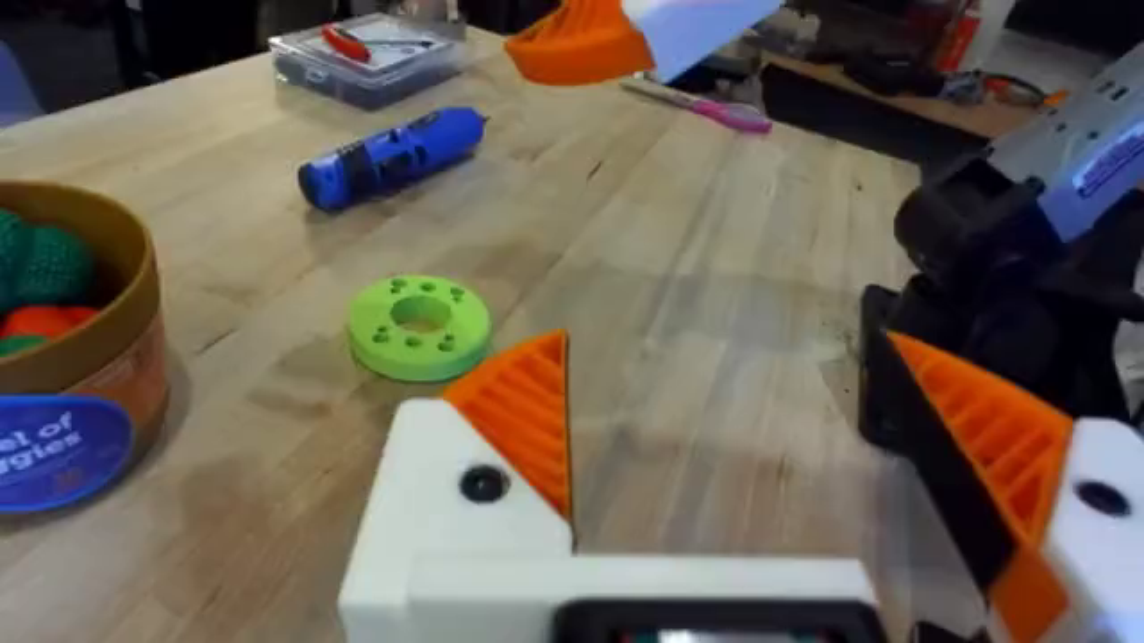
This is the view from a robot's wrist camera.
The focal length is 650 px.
Operator: Would the lime-green disc at pixel <419, 315> go between two walls 5 in apart? Reply YES or NO.
Robot: YES
Operator: need width of the blue screwdriver
I need it in inches.
Robot: 1.9 in
Operator: If you measured from the camera, would the lime-green disc at pixel <419, 315> or the bucket be closer?
Robot: the bucket
Operator: Along the viewing direction, how far away is the blue screwdriver (inches)?
Robot: 20.9 in
Operator: What is the true 3D distance from the bucket at pixel <81, 383> to the blue screwdriver at pixel <379, 163> (inches)?
Robot: 12.7 in
